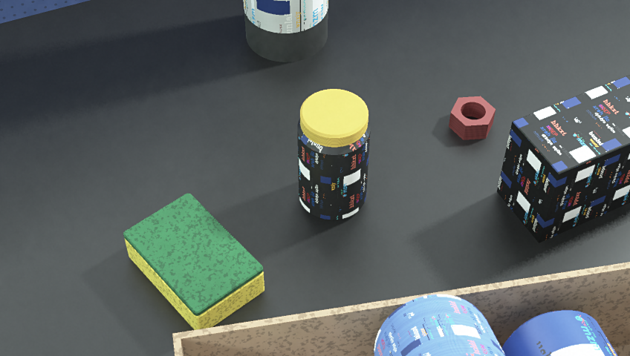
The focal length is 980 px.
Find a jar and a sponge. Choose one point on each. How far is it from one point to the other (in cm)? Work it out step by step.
Jar: pixel (333, 153), depth ≈ 82.1 cm
Sponge: pixel (195, 262), depth ≈ 82.3 cm
Offset across the image ≈ 14.7 cm
Depth offset = 82.3 − 82.1 = 0.2 cm
Total distance = √(offset across the image² + depth offset²) = √(14.7² + 0.2²) = 14.7 cm
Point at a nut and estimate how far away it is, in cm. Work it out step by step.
Pixel: (471, 125)
Opposite edges: (461, 138), (482, 97)
Apparent size = √((482 − 461)² + (138 − 97)²) = 46 px
True size ≈ 4.7 cm
Depth = focal length × true size ÷ apparent size = 980 × 4.7 ÷ 46 = 100.1 cm
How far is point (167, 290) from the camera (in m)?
0.82
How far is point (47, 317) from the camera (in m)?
0.83
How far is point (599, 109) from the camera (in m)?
0.85
